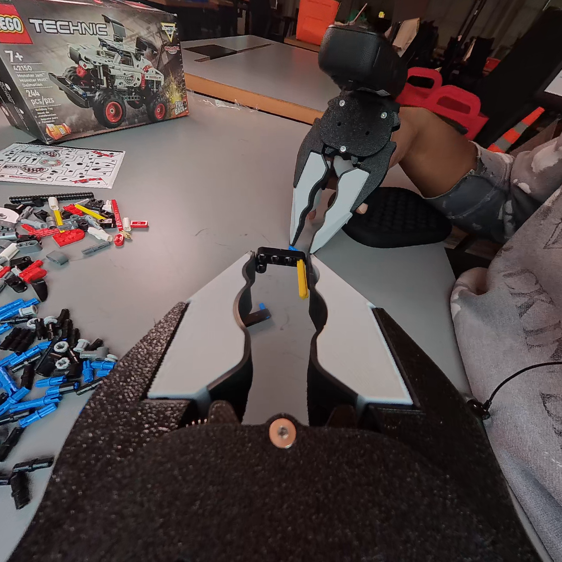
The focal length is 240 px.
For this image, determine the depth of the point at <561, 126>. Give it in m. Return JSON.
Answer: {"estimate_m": 0.366}
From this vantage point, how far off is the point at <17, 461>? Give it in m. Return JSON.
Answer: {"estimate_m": 0.132}
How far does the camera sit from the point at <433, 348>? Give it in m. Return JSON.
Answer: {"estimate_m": 0.228}
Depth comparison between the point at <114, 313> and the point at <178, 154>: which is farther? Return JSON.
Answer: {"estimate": "point at <178, 154>"}
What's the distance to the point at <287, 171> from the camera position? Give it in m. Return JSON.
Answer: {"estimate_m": 0.411}
